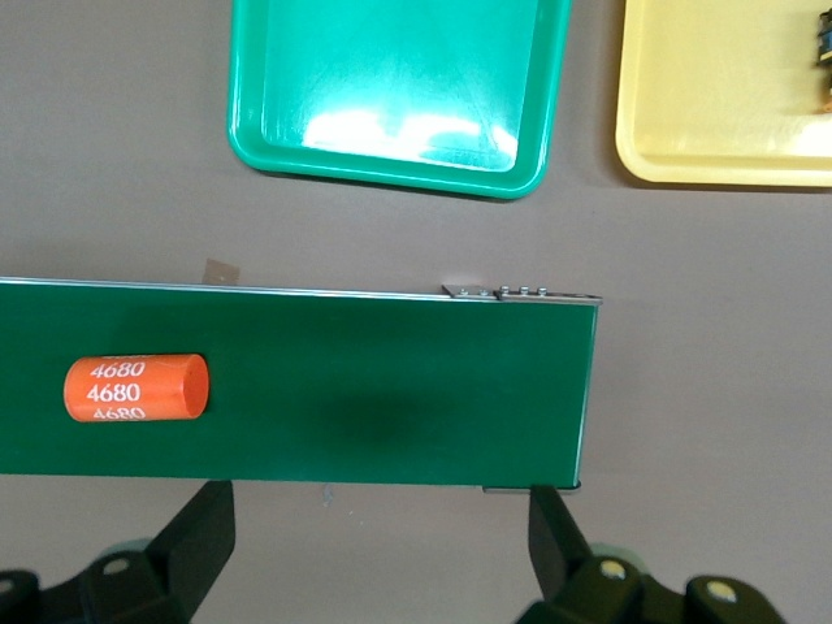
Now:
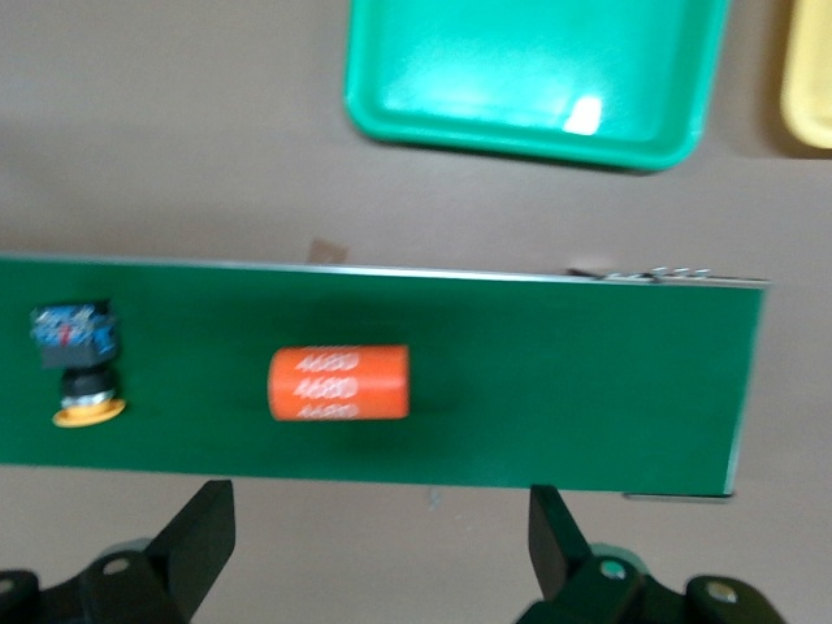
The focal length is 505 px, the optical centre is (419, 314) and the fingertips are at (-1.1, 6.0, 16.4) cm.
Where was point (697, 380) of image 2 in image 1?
[542, 385]
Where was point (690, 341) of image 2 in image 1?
[534, 351]
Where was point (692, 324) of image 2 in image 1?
[534, 336]
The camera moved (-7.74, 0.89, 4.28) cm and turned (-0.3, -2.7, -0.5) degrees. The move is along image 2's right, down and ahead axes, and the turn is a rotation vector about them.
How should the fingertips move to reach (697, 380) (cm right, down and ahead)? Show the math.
Match in image 1: (542, 385)
Lens distortion: small
With the camera's turn undone = (542, 385) rotated by (0.3, 2.7, 0.5) degrees = (567, 384)
Disparity in x = 567 - 697 = -130 px
Pixels from centre = 567 - 419 = 148 px
Depth = (focal length × move right - pixels from centre × move ahead) / disparity = (505 × (-7.74) - 148 × 4.28) / (-130) = (-3908.7 - 633.44) / (-130) = -4542.14 / (-130) = 34.9 cm
Right of the camera ≈ 19.4 cm
Down from the camera ≈ 4.6 cm
Offset = (right, down, depth) - fingertips = (19.4, 4.6, 34.9) - (-1.1, 6.0, 16.4) = (20.5, -1.4, 18.5) cm
Between the fingers? no
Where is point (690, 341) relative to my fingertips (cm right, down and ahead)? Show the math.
Match in image 1: (534, 351)
Lens distortion: small
With the camera's turn undone = (534, 351) rotated by (0.3, 2.7, 0.5) degrees = (559, 350)
Disparity in x = 559 - 690 = -131 px
Pixels from centre = 559 - 419 = 140 px
Depth = (focal length × move right - pixels from centre × move ahead) / disparity = (505 × (-7.74) - 140 × 4.28) / (-131) = (-3908.7 - 599.2) / (-131) = -4507.9 / (-131) = 34.4 cm
Right of the camera ≈ 18.7 cm
Down from the camera ≈ 1.9 cm
Offset = (right, down, depth) - fingertips = (18.7, 1.9, 34.4) - (-1.1, 6.0, 16.4) = (19.8, -4.1, 18.0) cm
Between the fingers? no
